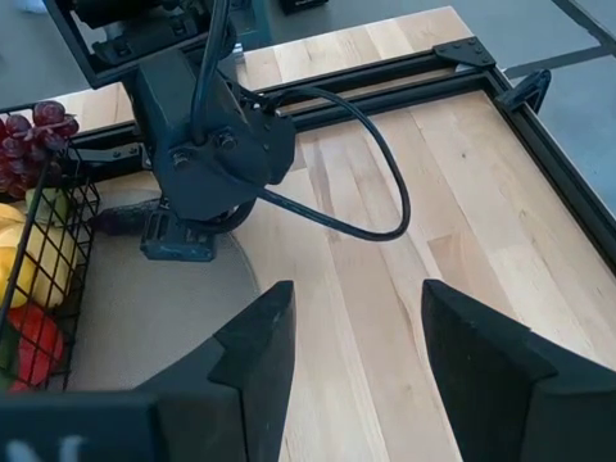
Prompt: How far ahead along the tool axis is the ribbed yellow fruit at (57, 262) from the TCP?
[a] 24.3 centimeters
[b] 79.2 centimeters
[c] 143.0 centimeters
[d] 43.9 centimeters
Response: a

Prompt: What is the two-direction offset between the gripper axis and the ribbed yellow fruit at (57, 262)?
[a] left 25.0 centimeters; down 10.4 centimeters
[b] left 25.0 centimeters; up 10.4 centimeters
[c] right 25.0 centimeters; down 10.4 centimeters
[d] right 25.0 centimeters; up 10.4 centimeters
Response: a

